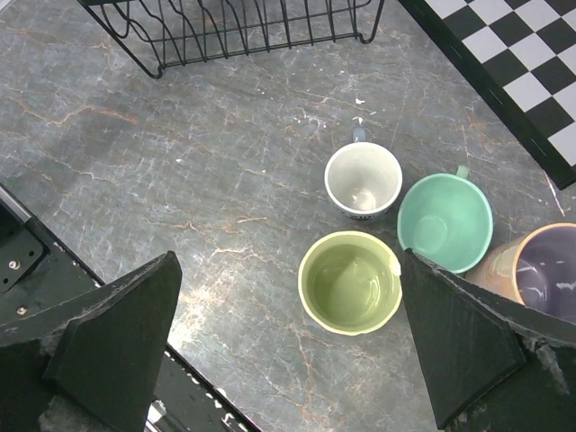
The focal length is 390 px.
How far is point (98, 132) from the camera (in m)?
0.488
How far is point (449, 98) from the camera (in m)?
0.456
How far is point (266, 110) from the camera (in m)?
0.474
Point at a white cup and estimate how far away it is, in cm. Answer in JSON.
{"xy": [363, 171], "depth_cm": 39.1}
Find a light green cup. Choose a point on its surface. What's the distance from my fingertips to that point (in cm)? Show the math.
Where the fingertips would meet: at (289, 261), depth ≈ 15.0 cm
Light green cup: at (445, 225), depth ≈ 41.1 cm
Ahead = object depth − fingertip depth = 41.1 − 15.0 = 26.1 cm
Right of the fingertips ≈ 16.2 cm
Down from the fingertips ≈ -0.8 cm
Total distance = √(ahead² + right² + down²) = √(26.1² + 16.2² + (-0.8)²) = 30.7 cm
